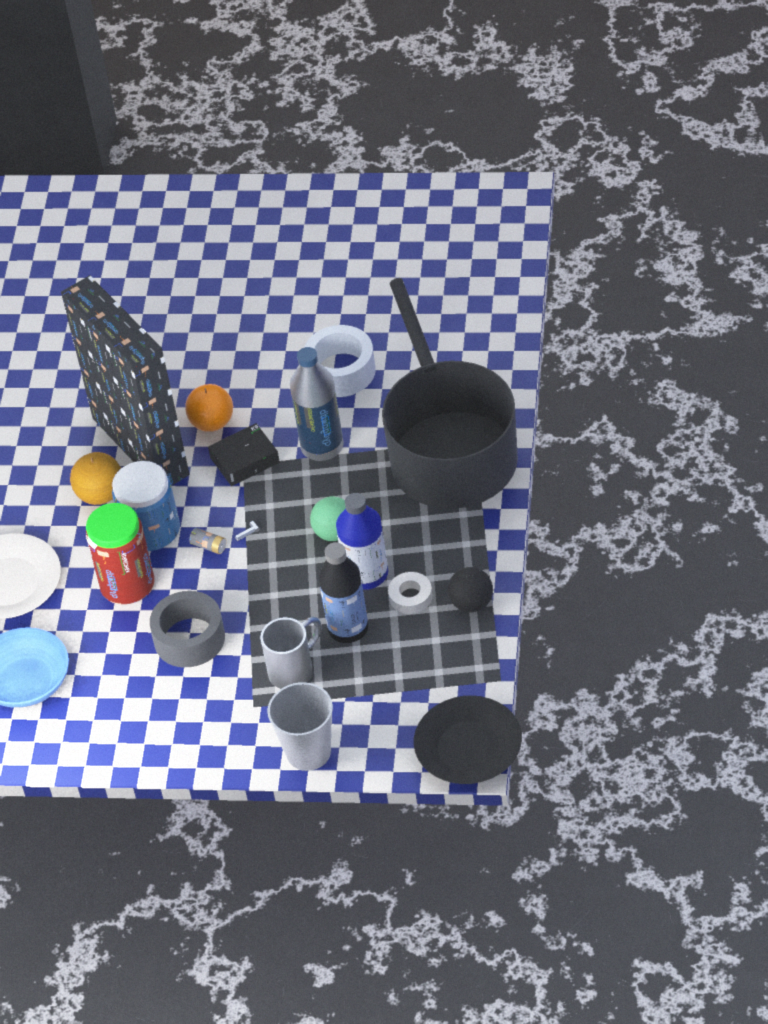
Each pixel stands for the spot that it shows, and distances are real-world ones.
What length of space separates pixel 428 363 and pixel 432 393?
62mm

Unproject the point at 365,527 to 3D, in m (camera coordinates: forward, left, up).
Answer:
(4.459, 0.027, -0.022)

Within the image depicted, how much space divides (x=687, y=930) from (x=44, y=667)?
1.119 metres

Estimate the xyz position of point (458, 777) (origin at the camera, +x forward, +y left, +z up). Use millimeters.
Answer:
(4302, -104, -371)

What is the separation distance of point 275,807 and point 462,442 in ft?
2.484

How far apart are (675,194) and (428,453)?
1396 millimetres

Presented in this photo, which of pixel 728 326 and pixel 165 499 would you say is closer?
pixel 165 499

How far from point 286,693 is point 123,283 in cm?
97.2

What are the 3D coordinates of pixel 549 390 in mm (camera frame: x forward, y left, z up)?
(5611, -301, 221)

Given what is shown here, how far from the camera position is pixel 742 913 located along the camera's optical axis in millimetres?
4861

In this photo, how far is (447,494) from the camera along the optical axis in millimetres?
4609

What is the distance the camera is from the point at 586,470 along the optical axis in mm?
5480

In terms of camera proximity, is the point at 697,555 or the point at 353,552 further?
the point at 697,555

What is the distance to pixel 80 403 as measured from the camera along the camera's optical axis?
4847 millimetres

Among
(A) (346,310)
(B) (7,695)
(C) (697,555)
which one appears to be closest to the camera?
(B) (7,695)

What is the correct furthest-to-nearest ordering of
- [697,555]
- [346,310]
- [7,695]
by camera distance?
[697,555]
[346,310]
[7,695]

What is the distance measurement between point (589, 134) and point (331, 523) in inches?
67.63

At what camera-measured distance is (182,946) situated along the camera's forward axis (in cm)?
492.0

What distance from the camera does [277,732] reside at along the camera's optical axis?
4.285 meters

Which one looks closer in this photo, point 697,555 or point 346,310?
point 346,310

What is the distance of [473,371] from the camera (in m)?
4.675

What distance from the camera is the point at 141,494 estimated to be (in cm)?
455.8

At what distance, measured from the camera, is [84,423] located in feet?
15.809
